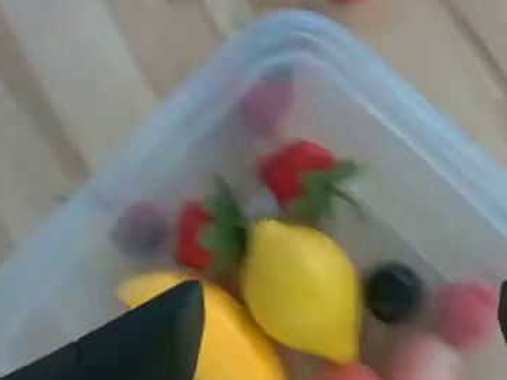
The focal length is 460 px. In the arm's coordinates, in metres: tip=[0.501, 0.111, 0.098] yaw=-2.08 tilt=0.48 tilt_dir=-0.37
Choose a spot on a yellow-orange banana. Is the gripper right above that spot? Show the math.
Yellow-orange banana: pixel (222, 370)
Where the gripper would land: (363, 290)
Error right in the picture ≈ -0.052 m
Error up in the picture ≈ -0.029 m
Picture right, in the arm's axes = (cos(yaw), sin(yaw)) = (cos(-2.08), sin(-2.08)) = (-0.487, -0.873)
Picture up, in the arm's axes = (-sin(yaw), cos(yaw)) = (0.873, -0.487)
Move = error right × picture right + error up × picture up = -0.052 × (-0.487, -0.873) + (-0.029) × (0.873, -0.487) = (0.000, 0.060) m
Goal = tip + move = (0.501, 0.111) + (0.000, 0.060) = (0.501, 0.171) m
Distance to move = √(0.000² + 0.060²) = 0.060 m
Lined up (within 0.02 m)? 0.060 ≥ 0.02, so no
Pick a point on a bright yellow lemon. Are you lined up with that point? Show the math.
Bright yellow lemon: pixel (302, 290)
Where the gripper would land: (363, 290)
Error right in the picture ≈ -0.022 m
Error up in the picture ≈ 0.000 m
Picture right, in the arm's axes = (cos(yaw), sin(yaw)) = (cos(-2.08), sin(-2.08)) = (-0.487, -0.873)
Picture up, in the arm's axes = (-sin(yaw), cos(yaw)) = (0.873, -0.487)
Move = error right × picture right + error up × picture up = -0.022 × (-0.487, -0.873) + 0.000 × (0.873, -0.487) = (0.011, 0.019) m
Goal = tip + move = (0.501, 0.111) + (0.011, 0.019) = (0.512, 0.130) m
Distance to move = √(0.011² + 0.019²) = 0.022 m
Lined up (within 0.02 m)? 0.022 ≥ 0.02, so no
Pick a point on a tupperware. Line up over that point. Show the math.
Tupperware: pixel (53, 292)
Where the gripper would land: (363, 290)
Error right in the picture ≈ -0.139 m
Error up in the picture ≈ -0.002 m
Picture right, in the arm's axes = (cos(yaw), sin(yaw)) = (cos(-2.08), sin(-2.08)) = (-0.487, -0.873)
Picture up, in the arm's axes = (-sin(yaw), cos(yaw)) = (0.873, -0.487)
Move = error right × picture right + error up × picture up = -0.139 × (-0.487, -0.873) + (-0.002) × (0.873, -0.487) = (0.066, 0.122) m
Goal = tip + move = (0.501, 0.111) + (0.066, 0.122) = (0.567, 0.233) m
Distance to move = √(0.066² + 0.122²) = 0.139 m
Already lined up (within 0.02 m)? 0.139 ≥ 0.02, so no
